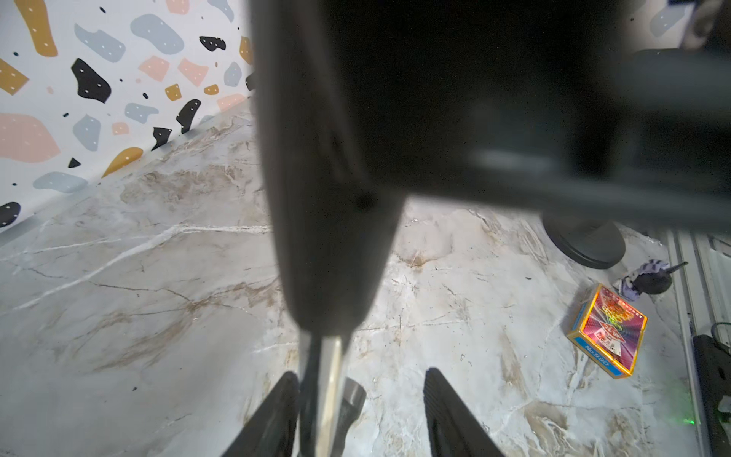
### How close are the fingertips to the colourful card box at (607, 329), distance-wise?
353 mm

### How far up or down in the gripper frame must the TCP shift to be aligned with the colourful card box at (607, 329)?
down 135 mm

